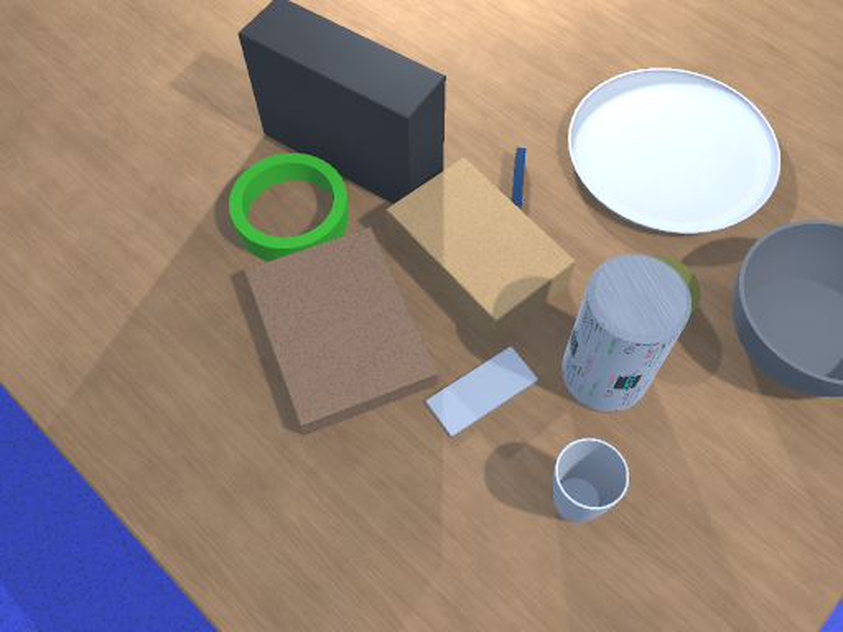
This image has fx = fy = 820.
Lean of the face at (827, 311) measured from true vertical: 90°
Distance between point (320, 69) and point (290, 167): 11 cm
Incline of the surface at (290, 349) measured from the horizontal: 0°
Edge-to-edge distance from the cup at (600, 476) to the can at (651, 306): 5 cm
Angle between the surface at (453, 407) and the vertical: 90°
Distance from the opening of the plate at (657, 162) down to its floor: 1 cm
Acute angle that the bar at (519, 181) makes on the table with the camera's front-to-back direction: 8°
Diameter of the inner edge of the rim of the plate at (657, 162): 18 cm
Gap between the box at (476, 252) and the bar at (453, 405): 1 cm
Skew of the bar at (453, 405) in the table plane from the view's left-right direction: 34°
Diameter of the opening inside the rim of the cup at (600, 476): 4 cm
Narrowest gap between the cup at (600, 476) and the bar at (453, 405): 7 cm
